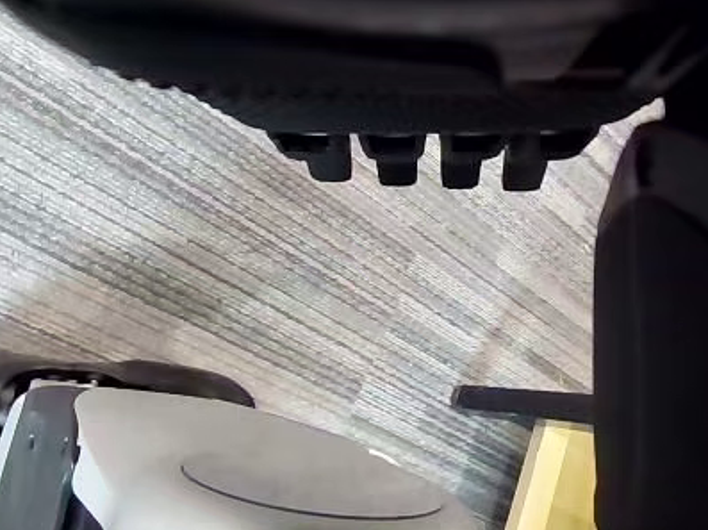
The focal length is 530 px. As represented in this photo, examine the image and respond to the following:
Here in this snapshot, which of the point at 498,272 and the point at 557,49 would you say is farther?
the point at 498,272

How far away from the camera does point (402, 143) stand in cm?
9.5

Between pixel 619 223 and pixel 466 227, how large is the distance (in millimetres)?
482

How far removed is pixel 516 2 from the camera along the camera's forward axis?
0.043 meters

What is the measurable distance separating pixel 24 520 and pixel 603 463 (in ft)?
0.879

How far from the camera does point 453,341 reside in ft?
1.691

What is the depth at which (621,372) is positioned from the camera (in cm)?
6.2

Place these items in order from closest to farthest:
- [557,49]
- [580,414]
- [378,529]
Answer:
1. [557,49]
2. [378,529]
3. [580,414]

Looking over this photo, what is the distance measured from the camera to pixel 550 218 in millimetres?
579

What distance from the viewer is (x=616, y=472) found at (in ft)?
0.217

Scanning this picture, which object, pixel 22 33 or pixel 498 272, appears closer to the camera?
pixel 22 33

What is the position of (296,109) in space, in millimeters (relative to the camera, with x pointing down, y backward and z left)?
(-19, -67, 7)

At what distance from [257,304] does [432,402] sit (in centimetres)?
18.8

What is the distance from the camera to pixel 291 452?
0.159m

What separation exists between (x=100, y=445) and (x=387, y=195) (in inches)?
14.07

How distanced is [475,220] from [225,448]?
1.377 feet

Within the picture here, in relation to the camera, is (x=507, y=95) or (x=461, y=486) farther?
(x=461, y=486)

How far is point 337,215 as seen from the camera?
18.59 inches

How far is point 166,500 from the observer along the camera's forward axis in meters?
0.134

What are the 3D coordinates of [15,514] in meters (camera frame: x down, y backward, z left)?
(0.115, -0.279, 0.155)

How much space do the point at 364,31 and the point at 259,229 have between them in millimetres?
404

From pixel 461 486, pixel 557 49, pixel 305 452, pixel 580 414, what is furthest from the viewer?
pixel 461 486

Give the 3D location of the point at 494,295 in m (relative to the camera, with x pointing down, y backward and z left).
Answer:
(0.032, -0.539, -0.147)
